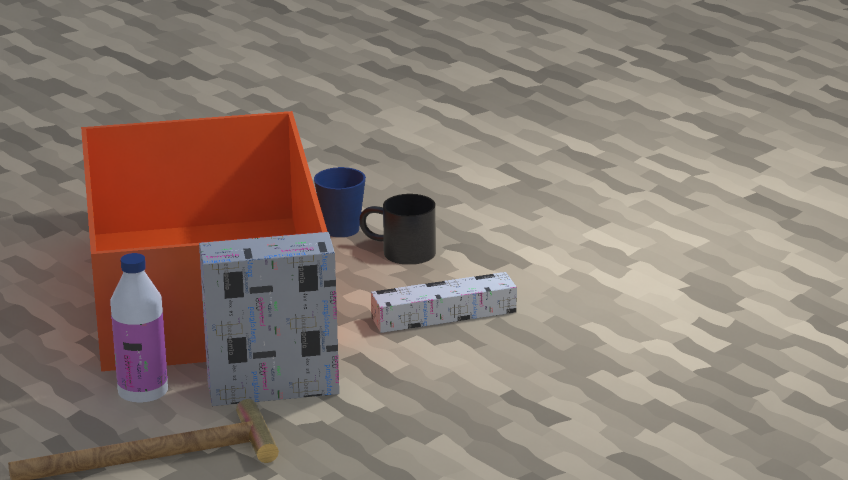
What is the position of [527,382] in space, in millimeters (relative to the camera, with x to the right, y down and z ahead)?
(132, 181, 2846)

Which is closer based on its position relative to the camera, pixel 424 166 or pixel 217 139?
pixel 217 139

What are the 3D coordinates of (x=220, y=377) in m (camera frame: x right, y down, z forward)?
(-0.253, 0.171, 2.785)

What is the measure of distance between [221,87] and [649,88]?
710 mm

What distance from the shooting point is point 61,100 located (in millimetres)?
3677

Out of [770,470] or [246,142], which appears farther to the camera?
[246,142]

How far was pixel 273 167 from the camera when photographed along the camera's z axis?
10.592 ft

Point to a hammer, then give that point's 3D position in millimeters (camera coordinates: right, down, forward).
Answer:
[156, 447], at (-320, 249, 2680)

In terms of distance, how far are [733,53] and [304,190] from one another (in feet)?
3.525

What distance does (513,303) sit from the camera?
3004mm

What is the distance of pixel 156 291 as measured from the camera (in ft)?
9.111

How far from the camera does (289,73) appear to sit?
3.770m

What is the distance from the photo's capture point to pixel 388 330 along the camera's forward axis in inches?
116.80

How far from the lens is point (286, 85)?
3724mm

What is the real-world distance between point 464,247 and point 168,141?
448 millimetres

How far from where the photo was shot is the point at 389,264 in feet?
10.308

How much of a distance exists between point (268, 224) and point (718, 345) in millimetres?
711

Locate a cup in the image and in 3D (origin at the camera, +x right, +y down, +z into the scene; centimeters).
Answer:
[340, 199], at (-11.9, -5.8, 318.1)

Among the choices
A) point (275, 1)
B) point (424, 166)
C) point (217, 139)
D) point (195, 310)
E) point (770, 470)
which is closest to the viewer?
point (770, 470)
